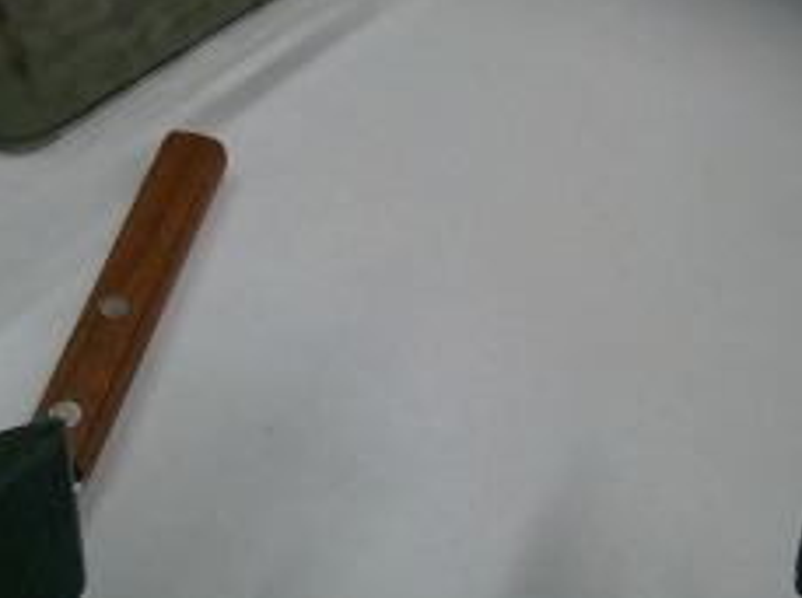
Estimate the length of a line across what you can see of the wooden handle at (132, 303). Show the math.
True span ~ 1.4 cm
Edges: (96, 286), (159, 316)
Apparent span = sqrt((159 - 96)**2 + (316 - 286)**2) = 70 px
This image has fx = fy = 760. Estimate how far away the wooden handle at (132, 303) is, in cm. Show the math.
Distance from the camera = focal length * true span / apparent span = 760 * 1.4 / 70 = 15.2 cm
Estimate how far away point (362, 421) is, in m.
0.158
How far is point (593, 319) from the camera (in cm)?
18.5
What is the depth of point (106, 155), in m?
0.197
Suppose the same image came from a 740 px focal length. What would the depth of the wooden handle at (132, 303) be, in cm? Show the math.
Distance from the camera = focal length * true span / apparent span = 740 * 1.4 / 70 = 14.8 cm
